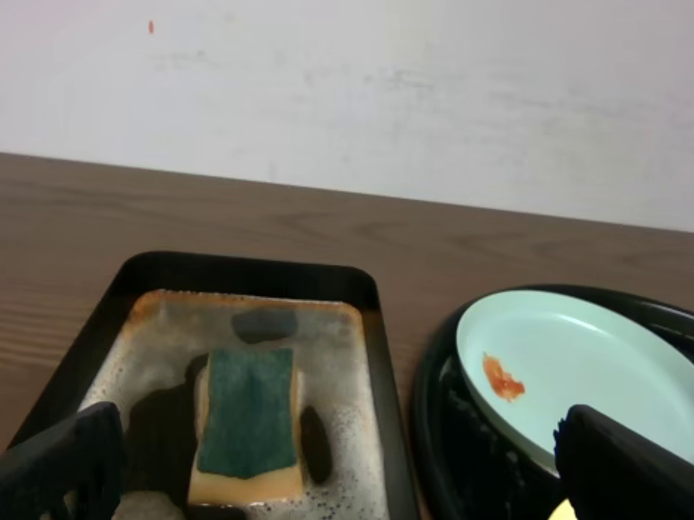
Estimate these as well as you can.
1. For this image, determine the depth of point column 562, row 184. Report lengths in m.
0.606 m
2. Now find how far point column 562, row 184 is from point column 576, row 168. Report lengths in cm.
2.5 cm
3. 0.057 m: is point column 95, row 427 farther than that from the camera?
yes
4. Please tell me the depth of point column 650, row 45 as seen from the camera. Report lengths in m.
0.522 m
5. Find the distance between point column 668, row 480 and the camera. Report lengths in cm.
6.4 cm
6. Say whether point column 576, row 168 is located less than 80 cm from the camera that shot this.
yes
